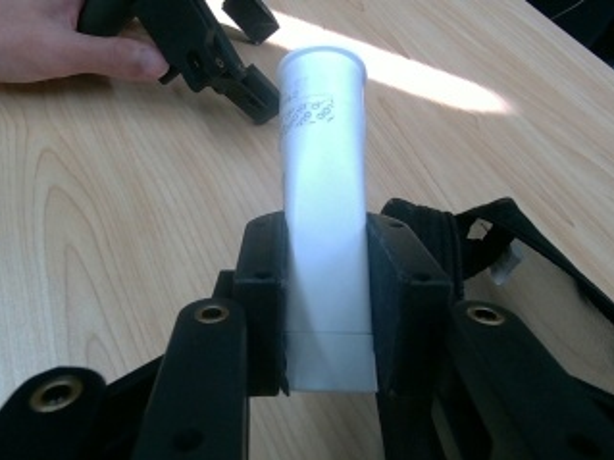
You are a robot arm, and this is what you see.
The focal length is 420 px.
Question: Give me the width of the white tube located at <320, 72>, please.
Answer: 1.9 centimeters

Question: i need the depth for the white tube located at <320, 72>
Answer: 12.3 centimeters

